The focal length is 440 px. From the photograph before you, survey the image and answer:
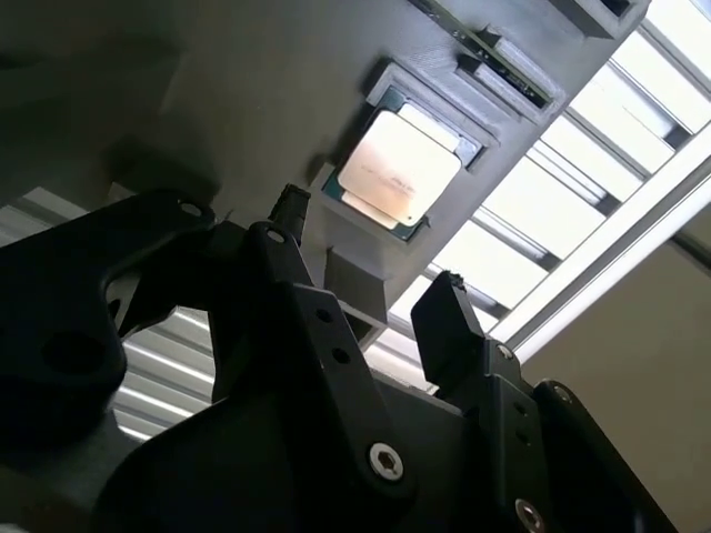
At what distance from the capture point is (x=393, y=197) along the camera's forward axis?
19.0 cm

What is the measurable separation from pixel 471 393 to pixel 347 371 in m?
0.042

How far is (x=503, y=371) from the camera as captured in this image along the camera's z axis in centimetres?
11.2

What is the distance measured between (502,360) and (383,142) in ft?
0.330

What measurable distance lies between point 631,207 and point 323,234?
155 millimetres

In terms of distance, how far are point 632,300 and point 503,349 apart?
466 millimetres

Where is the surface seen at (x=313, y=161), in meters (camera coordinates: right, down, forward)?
(-0.018, -0.047, 0.197)

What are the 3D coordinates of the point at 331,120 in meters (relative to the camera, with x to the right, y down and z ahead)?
(-0.010, -0.062, 0.188)

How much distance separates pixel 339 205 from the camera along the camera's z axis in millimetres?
196

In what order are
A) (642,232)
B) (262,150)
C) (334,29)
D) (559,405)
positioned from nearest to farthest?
1. (559,405)
2. (334,29)
3. (262,150)
4. (642,232)

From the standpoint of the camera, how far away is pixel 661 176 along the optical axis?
21.0 centimetres

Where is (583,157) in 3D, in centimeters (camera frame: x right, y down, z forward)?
(10.8, -5.1, 20.5)

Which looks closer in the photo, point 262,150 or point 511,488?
point 511,488

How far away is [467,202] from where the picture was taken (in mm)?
207

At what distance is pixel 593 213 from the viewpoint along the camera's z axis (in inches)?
8.67

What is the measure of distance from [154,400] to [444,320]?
23.0cm

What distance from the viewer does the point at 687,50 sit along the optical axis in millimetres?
181

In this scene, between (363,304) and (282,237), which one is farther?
(363,304)

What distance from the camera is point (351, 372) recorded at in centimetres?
7.5

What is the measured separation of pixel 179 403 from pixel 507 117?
0.850 feet

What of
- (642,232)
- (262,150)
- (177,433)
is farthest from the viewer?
(642,232)

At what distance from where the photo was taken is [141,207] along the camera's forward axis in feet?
0.310

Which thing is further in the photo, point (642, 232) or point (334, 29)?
point (642, 232)
